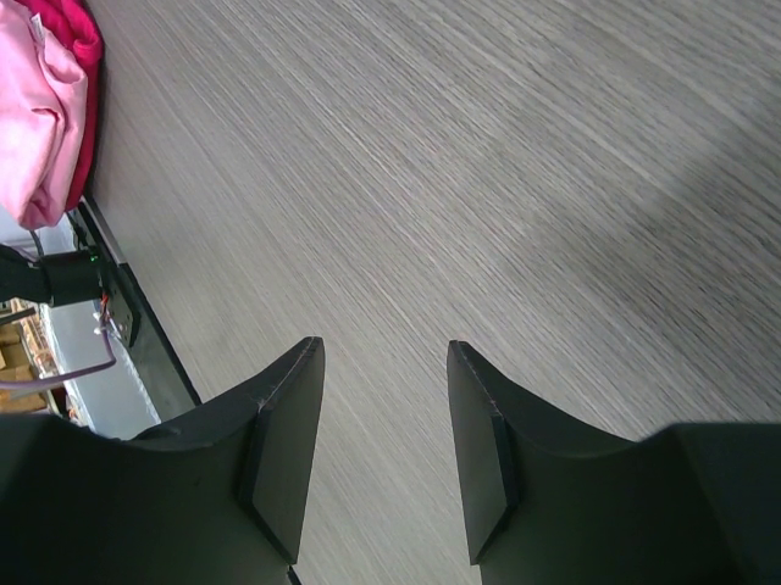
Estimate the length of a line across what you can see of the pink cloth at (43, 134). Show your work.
True size: about 20.6 cm
Endpoints: (43, 27), (43, 226)
Size in the image = 226 - 27 = 199 px
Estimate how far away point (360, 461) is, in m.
0.295
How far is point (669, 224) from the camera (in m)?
0.148
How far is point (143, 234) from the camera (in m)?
0.479
